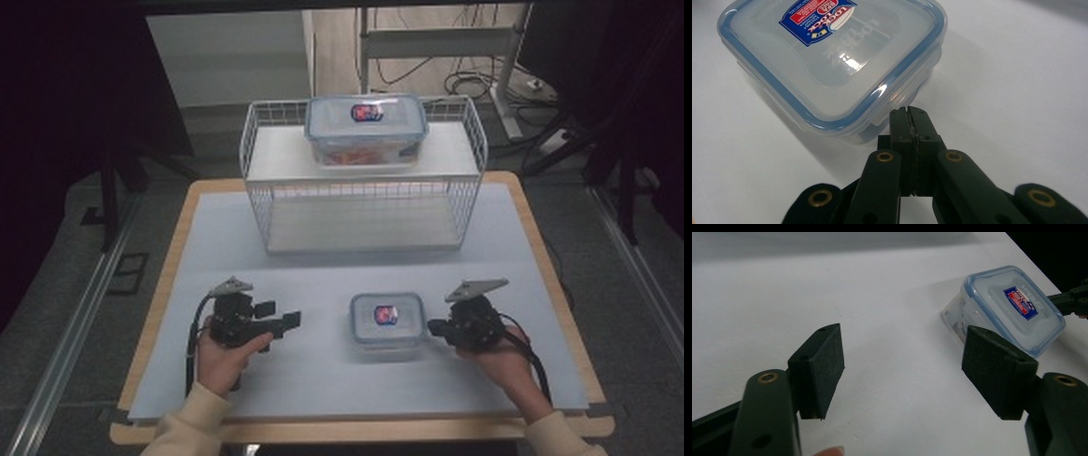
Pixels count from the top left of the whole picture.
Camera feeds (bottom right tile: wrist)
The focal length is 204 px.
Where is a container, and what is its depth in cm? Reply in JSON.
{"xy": [1010, 308], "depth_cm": 17.8}
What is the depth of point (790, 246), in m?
0.18
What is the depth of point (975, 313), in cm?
17.3
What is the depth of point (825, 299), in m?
0.17
